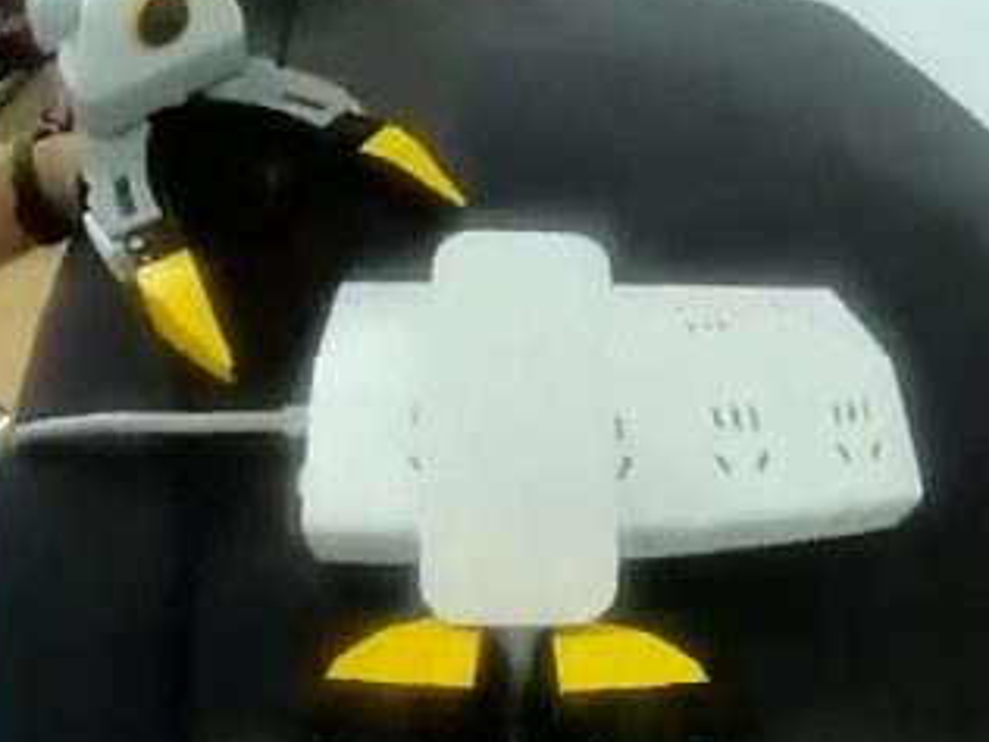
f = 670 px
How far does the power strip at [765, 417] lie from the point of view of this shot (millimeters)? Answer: about 201 mm
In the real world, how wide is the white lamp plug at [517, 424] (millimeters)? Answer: about 33 mm
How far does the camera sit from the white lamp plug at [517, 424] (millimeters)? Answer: about 109 mm
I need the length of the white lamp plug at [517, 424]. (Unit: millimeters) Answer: about 68 mm
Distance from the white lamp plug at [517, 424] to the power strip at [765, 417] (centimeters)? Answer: about 12.3 cm
